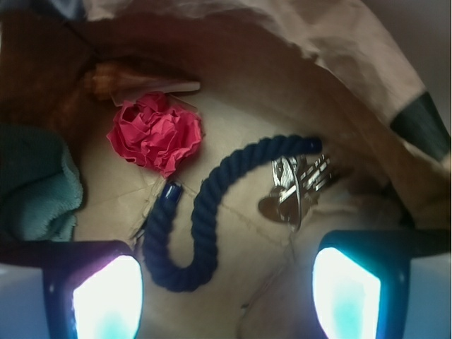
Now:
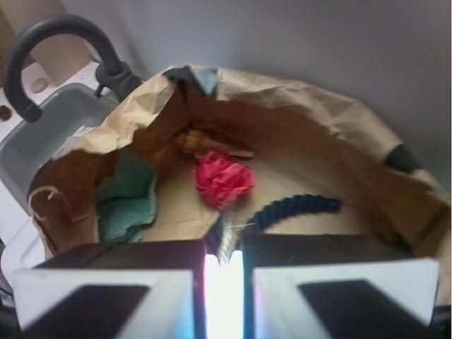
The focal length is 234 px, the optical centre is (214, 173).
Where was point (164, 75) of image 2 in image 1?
out of view
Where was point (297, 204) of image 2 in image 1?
[265, 151]
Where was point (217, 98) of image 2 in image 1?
[90, 17]
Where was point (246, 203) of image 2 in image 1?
[199, 156]
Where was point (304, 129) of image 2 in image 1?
[266, 43]
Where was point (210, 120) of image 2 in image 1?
[123, 43]
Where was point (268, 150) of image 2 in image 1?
[219, 77]
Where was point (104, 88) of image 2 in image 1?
out of view
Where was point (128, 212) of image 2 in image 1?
[44, 201]
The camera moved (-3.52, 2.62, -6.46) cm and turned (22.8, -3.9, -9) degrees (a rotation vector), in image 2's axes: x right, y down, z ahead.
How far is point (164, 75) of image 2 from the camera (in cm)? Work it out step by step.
In image 1: out of view, so can't triangulate
Estimated depth ≈ 15.5 cm
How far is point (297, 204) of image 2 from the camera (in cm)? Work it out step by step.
In image 1: (265, 151)
Lens distortion: small
Without the rotation = (265, 151) rotated by (-22.8, 3.9, 9) degrees = (280, 257)
Disparity in y = 257 - 204 = 53 px
Pixels from centre = 257 - 173 = 84 px
Depth = (focal length · move down - pixels from centre · move ahead) / disparity = (234 · 2.62 - 84 · (-6.46)) / 53 = (613.08 - (-542.64)) / 53 = 1155.72 / 53 = 21.8 cm
